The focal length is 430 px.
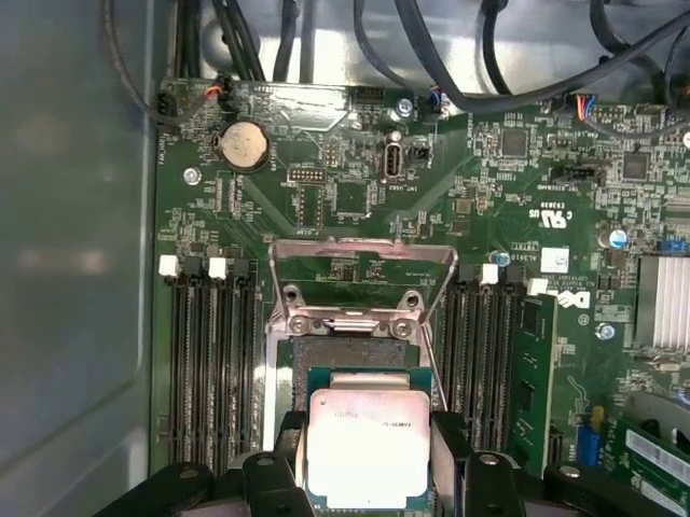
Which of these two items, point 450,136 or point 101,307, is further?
point 450,136

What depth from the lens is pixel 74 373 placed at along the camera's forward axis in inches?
5.63

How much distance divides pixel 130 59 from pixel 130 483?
186 mm

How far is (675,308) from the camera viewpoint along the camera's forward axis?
195mm

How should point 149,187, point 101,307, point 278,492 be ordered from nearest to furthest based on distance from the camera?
point 278,492
point 101,307
point 149,187

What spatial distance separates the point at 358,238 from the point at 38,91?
127 millimetres

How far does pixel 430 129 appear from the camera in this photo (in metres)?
0.20

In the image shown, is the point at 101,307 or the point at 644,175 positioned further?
the point at 644,175

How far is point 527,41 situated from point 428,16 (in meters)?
0.05

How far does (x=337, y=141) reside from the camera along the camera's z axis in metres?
0.20

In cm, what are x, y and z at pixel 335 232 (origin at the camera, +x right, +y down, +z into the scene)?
(-0.3, -1.5, 19.8)

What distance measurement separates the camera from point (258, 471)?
102 mm

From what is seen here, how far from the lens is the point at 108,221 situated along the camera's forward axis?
6.30 inches

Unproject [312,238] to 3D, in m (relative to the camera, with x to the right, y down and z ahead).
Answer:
(-0.014, -0.012, 0.197)

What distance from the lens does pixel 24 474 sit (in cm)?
12.1

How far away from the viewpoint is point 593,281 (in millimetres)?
202

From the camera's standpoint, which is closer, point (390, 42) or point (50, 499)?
point (50, 499)

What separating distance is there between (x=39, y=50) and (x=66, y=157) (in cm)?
3.0

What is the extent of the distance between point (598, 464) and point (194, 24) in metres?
0.28

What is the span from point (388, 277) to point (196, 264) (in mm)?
85

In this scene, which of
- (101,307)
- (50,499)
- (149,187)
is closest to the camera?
(50,499)

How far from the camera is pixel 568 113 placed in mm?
199

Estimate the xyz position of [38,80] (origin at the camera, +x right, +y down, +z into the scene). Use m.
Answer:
(-0.085, -0.051, 0.117)
